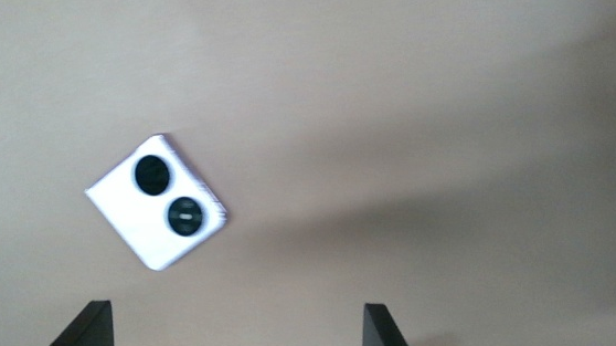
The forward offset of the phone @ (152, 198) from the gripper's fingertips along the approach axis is 175 millimeters.
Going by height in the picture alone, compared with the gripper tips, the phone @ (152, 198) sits higher.
